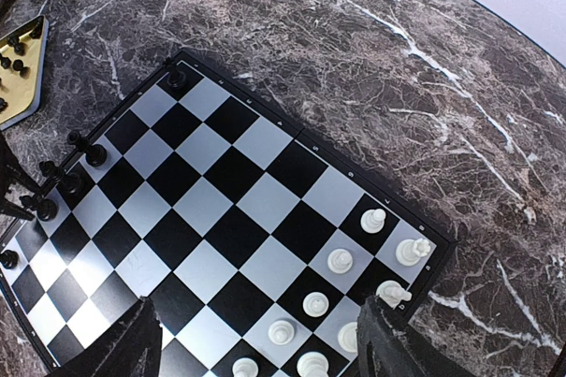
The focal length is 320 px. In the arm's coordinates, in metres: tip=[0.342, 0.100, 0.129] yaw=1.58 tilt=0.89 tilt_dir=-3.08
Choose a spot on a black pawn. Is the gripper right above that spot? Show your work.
Black pawn: at (94, 152)
Spot straight below the gripper: (272, 305)
Error right in the picture ≈ -0.139 m
Error up in the picture ≈ 0.109 m
Picture right, in the arm's axes = (cos(yaw), sin(yaw)) = (cos(1.58), sin(1.58)) = (-0.009, 1.000)
Picture up, in the arm's axes = (-sin(yaw), cos(yaw)) = (-1.000, -0.009)
Move = error right × picture right + error up × picture up = -0.139 × (-0.009, 1.000) + 0.109 × (-1.000, -0.009) = (-0.108, -0.140) m
Goal = tip + move = (0.342, 0.100) + (-0.108, -0.140) = (0.234, -0.040) m
Length of the move = √((-0.108)² + (-0.140)²) = 0.177 m
Lined up (within 0.02 m)? 0.177 ≥ 0.02, so no
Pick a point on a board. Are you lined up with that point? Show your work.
Board: at (217, 208)
Spot straight below the gripper: (272, 305)
Error right in the picture ≈ -0.036 m
Error up in the picture ≈ 0.066 m
Picture right, in the arm's axes = (cos(yaw), sin(yaw)) = (cos(1.58), sin(1.58)) = (-0.009, 1.000)
Picture up, in the arm's axes = (-sin(yaw), cos(yaw)) = (-1.000, -0.009)
Move = error right × picture right + error up × picture up = -0.036 × (-0.009, 1.000) + 0.066 × (-1.000, -0.009) = (-0.066, -0.037) m
Goal = tip + move = (0.342, 0.100) + (-0.066, -0.037) = (0.276, 0.063) m
Length of the move = √((-0.066)² + (-0.037)²) = 0.076 m
Lined up (within 0.02 m)? 0.076 ≥ 0.02, so no
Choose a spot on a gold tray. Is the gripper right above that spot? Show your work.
Gold tray: at (20, 91)
Spot straight below the gripper: (272, 305)
Error right in the picture ≈ -0.301 m
Error up in the picture ≈ 0.212 m
Picture right, in the arm's axes = (cos(yaw), sin(yaw)) = (cos(1.58), sin(1.58)) = (-0.009, 1.000)
Picture up, in the arm's axes = (-sin(yaw), cos(yaw)) = (-1.000, -0.009)
Move = error right × picture right + error up × picture up = -0.301 × (-0.009, 1.000) + 0.212 × (-1.000, -0.009) = (-0.209, -0.303) m
Goal = tip + move = (0.342, 0.100) + (-0.209, -0.303) = (0.133, -0.203) m
Length of the move = √((-0.209)² + (-0.303)²) = 0.368 m
Lined up (within 0.02 m)? 0.368 ≥ 0.02, so no
